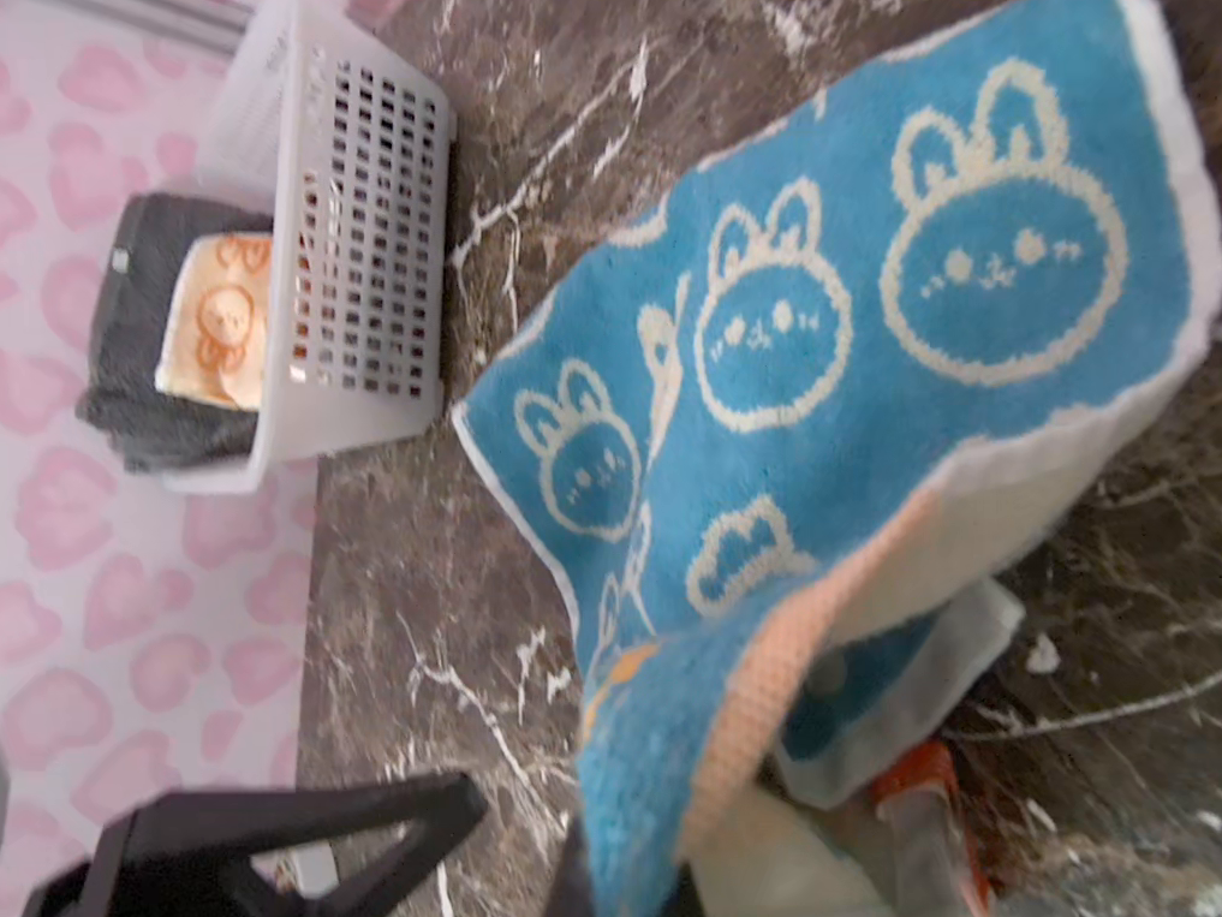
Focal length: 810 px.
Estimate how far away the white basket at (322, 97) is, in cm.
40.2
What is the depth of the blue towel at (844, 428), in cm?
22.3
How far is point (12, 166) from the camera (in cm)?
61.0
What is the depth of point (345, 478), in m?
0.606
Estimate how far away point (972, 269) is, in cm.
18.7
